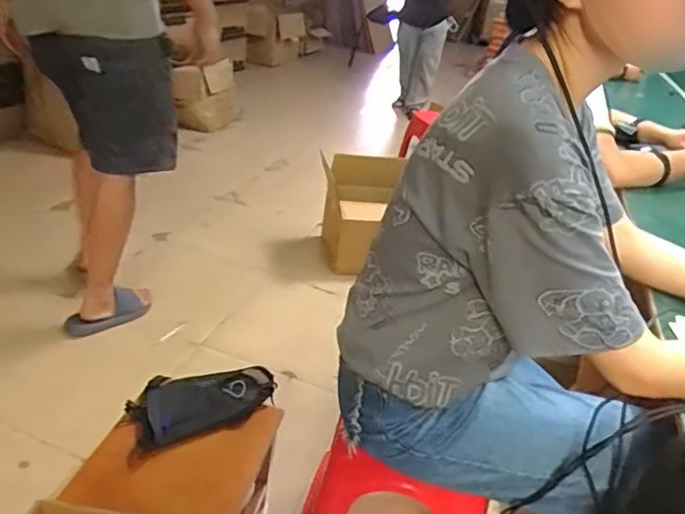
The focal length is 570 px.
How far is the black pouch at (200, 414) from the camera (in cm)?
121.3
